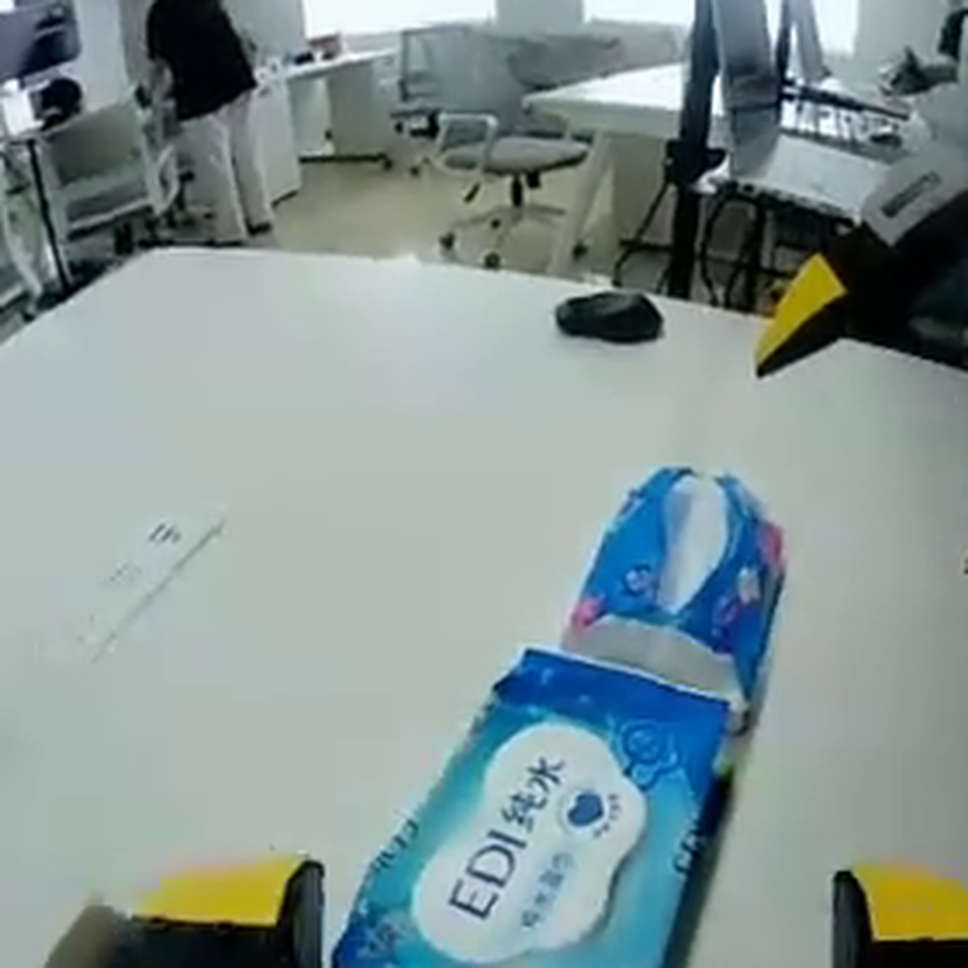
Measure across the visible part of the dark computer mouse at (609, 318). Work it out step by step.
Real size ≈ 9.7 cm
Endpoints: (558, 318), (662, 318)
Size in the image = 662 - 558 = 104 px
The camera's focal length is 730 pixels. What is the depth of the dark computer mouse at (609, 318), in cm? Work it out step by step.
Distance = focal length * real size / size in the image = 730 * 9.7 / 104 = 68.1 cm
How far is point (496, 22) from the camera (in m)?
3.50
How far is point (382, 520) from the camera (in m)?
0.47
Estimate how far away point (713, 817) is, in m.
0.32
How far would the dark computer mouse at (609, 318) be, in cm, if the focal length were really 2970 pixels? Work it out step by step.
Distance = focal length * real size / size in the image = 2970 * 9.7 / 104 = 277.0 cm
